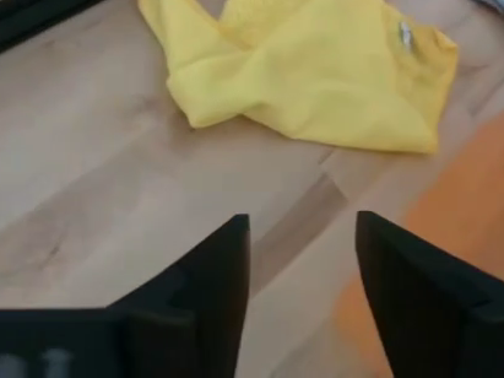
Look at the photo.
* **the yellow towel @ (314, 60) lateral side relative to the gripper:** right
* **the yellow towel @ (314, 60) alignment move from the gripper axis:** 26mm right, 24mm up
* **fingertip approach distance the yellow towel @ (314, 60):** 209mm
